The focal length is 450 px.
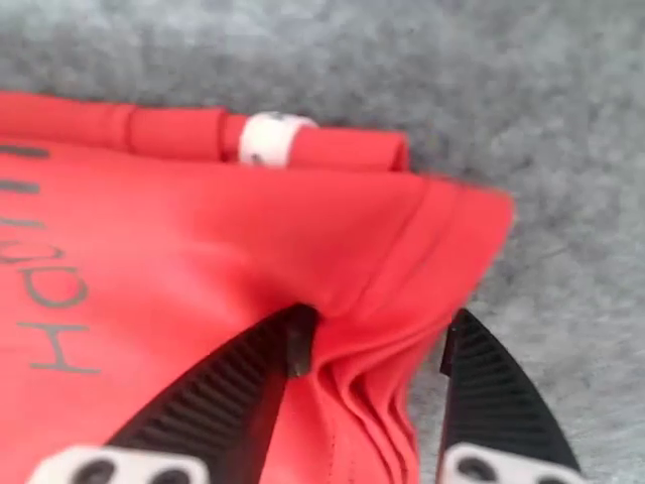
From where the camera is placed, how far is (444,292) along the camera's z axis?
0.338 feet

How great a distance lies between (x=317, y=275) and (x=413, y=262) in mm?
22

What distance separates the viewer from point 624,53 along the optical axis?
0.080 meters

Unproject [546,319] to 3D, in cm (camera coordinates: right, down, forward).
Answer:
(5.5, 2.0, 11.7)

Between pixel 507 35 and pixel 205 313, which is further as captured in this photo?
pixel 205 313

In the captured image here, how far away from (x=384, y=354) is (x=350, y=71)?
6.6cm

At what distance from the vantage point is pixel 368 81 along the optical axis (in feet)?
0.276

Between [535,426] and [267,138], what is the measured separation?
73 millimetres

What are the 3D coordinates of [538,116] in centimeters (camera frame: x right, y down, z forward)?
(3.9, -2.4, 8.7)

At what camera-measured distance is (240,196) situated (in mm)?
91

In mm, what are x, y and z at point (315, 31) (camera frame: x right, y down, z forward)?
(-3, -37, 80)

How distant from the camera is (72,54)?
0.083 metres

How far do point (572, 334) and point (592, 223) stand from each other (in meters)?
0.035

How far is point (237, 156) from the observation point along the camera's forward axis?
88 mm

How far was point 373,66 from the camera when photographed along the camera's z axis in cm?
8.3

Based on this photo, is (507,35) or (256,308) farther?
(256,308)

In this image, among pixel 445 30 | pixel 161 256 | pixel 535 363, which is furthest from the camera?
pixel 535 363

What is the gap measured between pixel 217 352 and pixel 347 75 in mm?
66

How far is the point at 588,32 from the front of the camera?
78mm

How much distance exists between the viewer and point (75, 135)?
87 mm

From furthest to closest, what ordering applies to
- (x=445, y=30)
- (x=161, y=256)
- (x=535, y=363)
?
(x=535, y=363) → (x=161, y=256) → (x=445, y=30)

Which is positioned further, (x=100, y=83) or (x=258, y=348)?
(x=258, y=348)

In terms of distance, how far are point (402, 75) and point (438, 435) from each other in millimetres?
112
